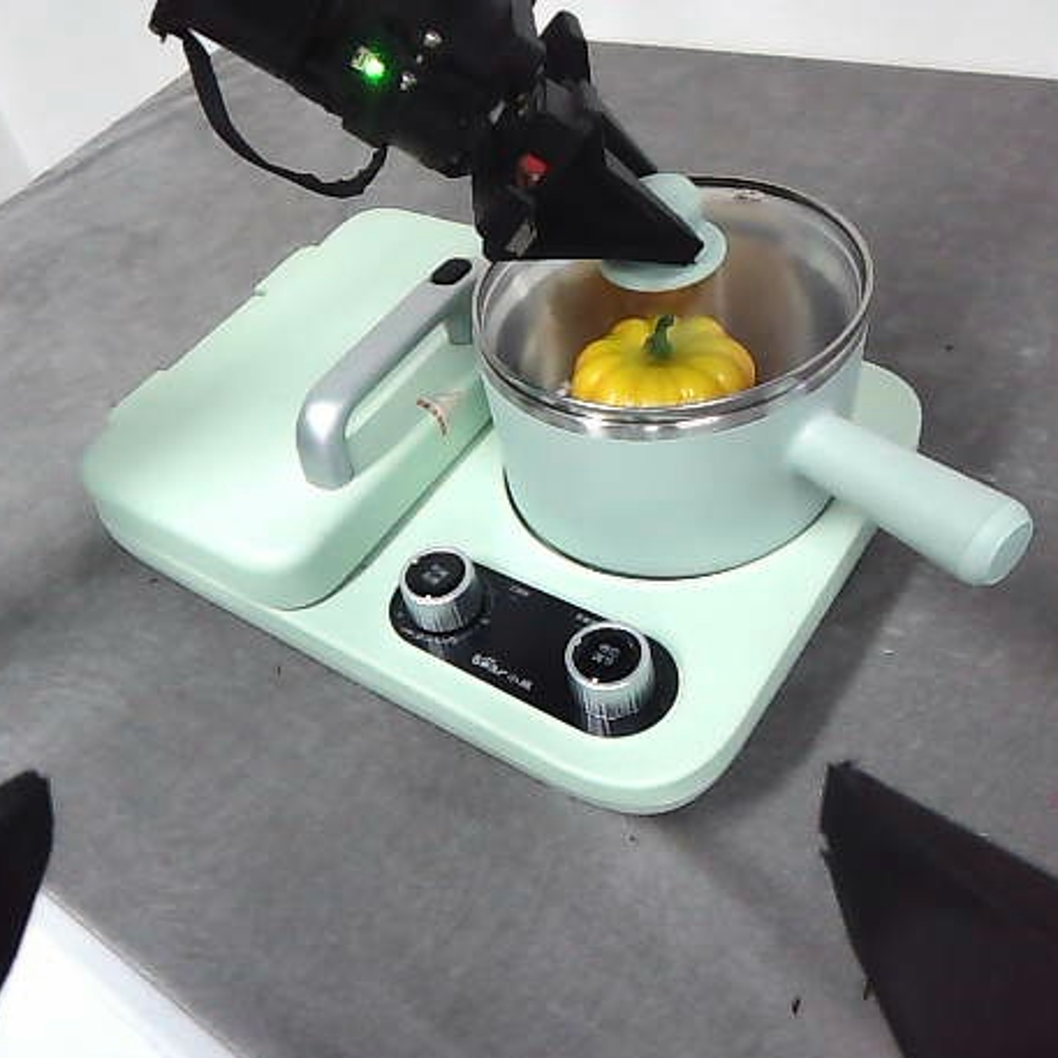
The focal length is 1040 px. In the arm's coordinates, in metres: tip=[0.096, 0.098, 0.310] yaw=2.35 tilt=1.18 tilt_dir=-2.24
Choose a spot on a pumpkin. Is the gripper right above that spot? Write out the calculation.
Pumpkin: at (665, 362)
Where the gripper would land: below the picture
Gap right in the picture: about 0.053 m
Gap up in the picture: about 0.314 m
Picture right, in the arm's axes = (cos(yaw), sin(yaw)) = (cos(2.35), sin(2.35)) = (-0.703, 0.711)
Picture up, in the arm's axes = (-sin(yaw), cos(yaw)) = (-0.711, -0.703)
Move = gap right * picture right + gap up * picture up = 0.053 * (-0.703, 0.711) + 0.314 * (-0.711, -0.703) = (-0.261, -0.183) m
New position = tip + move = (0.096, 0.098) + (-0.261, -0.183) = (-0.165, -0.085) m
Length of the move = sqrt((-0.261)^2 + (-0.183)^2) = 0.319 m
Lined up (within 0.02 m)? 0.319 >= 0.02, so no
